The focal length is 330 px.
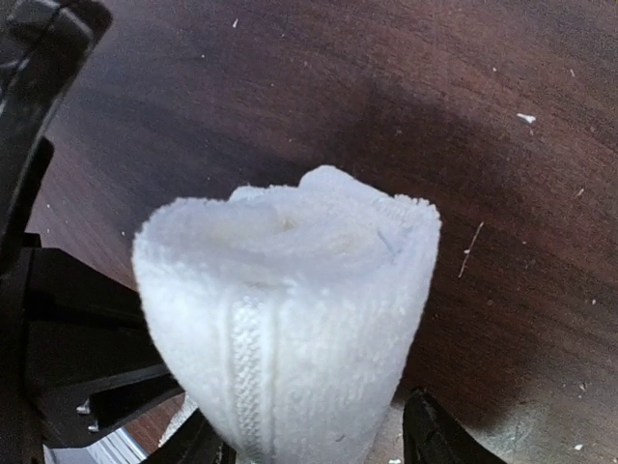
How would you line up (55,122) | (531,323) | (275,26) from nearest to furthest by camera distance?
(531,323) < (275,26) < (55,122)

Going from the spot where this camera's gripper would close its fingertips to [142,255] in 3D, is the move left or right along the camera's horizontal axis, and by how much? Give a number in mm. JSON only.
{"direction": "left", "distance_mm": 37}

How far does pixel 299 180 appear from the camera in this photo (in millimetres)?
114

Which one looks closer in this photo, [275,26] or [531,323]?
[531,323]

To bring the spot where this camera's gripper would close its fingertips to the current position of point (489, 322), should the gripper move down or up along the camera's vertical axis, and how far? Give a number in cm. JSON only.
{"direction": "up", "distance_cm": 2.6}

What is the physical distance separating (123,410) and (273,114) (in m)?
0.124

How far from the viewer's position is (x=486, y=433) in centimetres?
9.0

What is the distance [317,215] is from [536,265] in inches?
2.66

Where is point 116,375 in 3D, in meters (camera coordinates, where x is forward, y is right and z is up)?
(0.070, -0.052, -0.038)

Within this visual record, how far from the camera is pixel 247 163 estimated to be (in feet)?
0.405

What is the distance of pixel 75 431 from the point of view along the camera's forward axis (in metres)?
0.075

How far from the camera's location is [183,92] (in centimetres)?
13.7

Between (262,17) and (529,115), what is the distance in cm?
10.9

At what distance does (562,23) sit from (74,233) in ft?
0.965

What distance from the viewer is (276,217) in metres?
0.079

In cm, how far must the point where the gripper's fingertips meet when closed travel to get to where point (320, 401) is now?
3.8

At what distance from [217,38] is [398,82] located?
0.285 feet

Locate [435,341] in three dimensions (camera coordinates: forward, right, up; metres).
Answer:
(0.097, 0.039, -0.036)

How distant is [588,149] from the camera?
72 mm

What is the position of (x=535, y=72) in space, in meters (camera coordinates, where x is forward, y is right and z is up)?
(0.077, 0.068, 0.049)

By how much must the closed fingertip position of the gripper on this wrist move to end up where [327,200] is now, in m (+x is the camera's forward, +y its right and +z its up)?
(0.001, 0.002, 0.063)

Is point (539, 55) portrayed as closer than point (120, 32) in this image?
Yes

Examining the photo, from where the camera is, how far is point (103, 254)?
0.581ft

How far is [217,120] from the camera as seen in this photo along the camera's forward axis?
129mm

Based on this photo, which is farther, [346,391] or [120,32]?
[120,32]

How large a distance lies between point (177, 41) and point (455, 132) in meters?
0.140

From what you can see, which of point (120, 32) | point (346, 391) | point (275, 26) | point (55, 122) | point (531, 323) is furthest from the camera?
point (55, 122)
